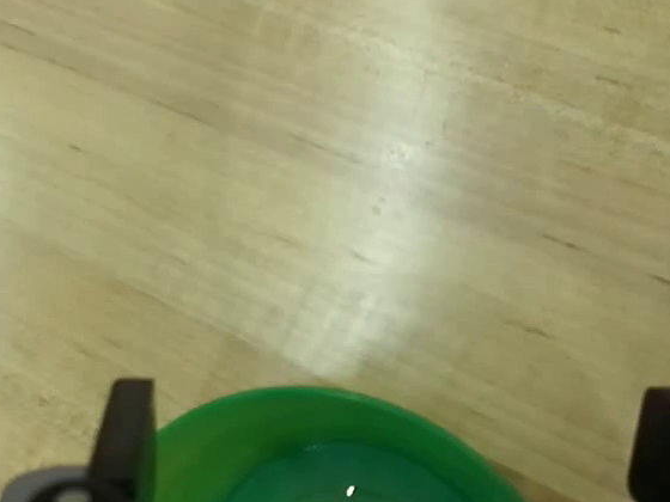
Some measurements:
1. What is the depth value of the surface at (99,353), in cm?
Approx. 25.8 cm.
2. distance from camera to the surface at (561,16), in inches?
Approx. 9.2 in.
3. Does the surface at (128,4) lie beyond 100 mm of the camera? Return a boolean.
True
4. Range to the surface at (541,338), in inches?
Approx. 9.0 in.
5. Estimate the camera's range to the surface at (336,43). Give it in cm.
Approx. 24.8 cm.
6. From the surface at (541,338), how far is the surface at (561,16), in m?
Approx. 0.081 m.
